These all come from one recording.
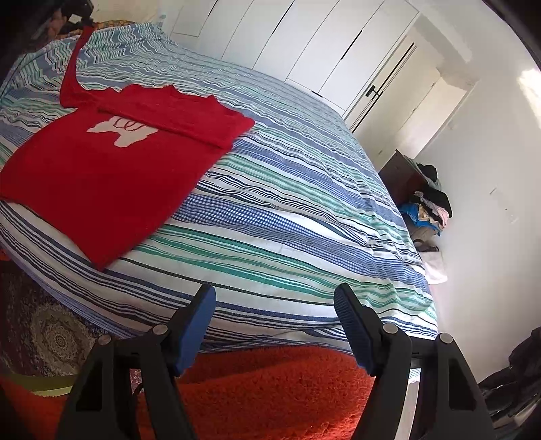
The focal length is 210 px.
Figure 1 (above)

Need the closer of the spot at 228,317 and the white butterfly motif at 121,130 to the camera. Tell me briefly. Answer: Pretty sure it's the spot at 228,317.
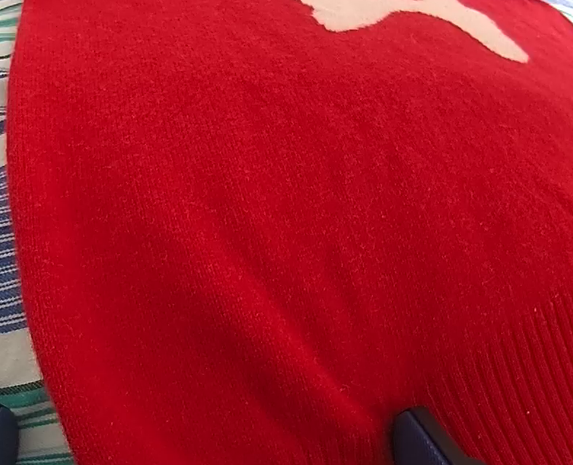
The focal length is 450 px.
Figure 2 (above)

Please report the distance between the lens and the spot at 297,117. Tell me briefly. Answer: It's about 5.2 inches away.
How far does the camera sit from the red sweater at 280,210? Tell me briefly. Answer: The red sweater at 280,210 sits about 4.4 inches away.
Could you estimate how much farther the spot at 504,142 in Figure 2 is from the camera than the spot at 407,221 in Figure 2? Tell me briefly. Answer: Approximately 1.2 inches.
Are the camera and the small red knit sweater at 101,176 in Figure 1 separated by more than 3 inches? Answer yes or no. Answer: Yes.
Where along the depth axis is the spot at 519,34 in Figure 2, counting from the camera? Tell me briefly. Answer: 8.5 inches.
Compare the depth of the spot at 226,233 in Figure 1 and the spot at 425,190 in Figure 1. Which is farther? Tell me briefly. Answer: The spot at 425,190 in Figure 1, by depth.
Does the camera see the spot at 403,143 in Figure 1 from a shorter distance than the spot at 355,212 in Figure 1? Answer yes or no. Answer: No.
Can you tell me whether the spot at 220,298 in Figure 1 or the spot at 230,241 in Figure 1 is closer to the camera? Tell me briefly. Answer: The spot at 220,298 in Figure 1 is closest.
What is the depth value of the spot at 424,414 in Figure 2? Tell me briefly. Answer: Roughly 3.5 inches from the viewpoint.
